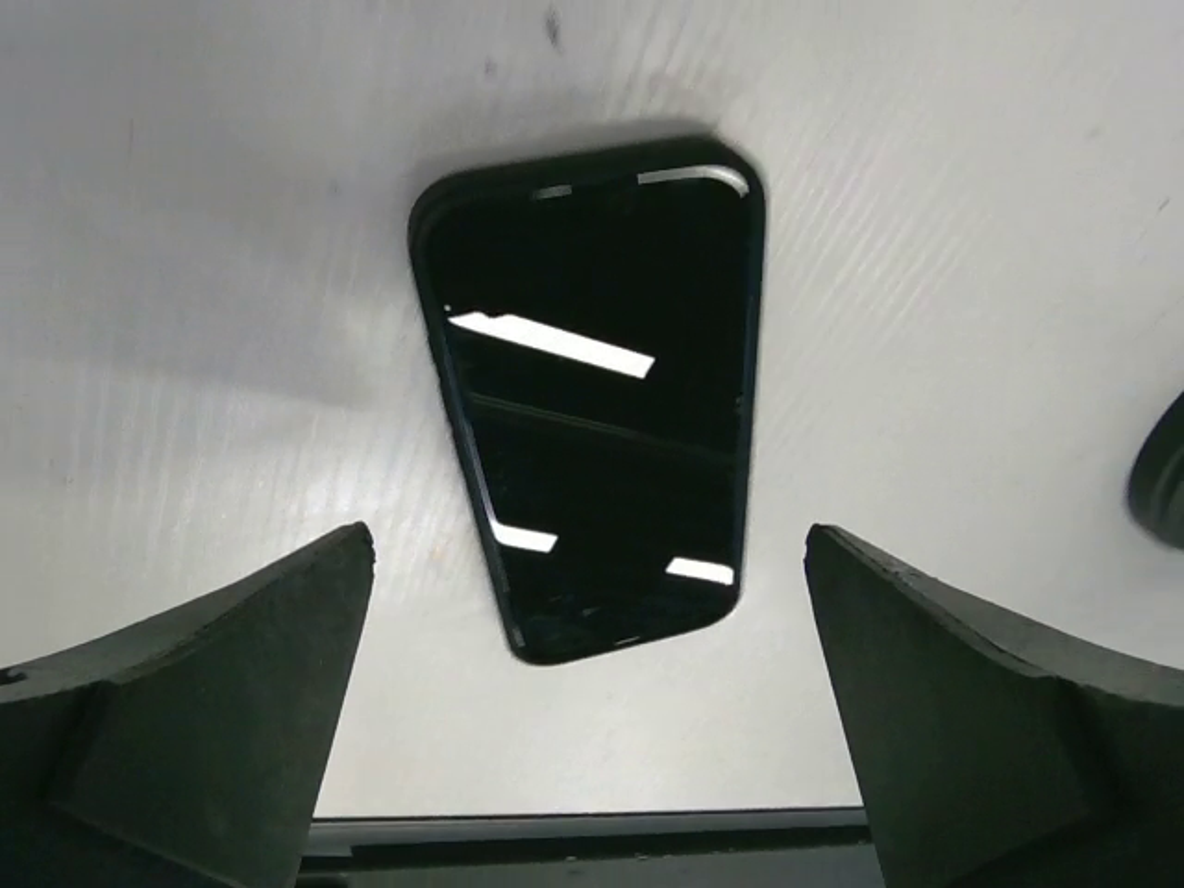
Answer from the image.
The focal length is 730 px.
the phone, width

About 7.5 cm.

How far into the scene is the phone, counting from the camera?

About 15.4 cm.

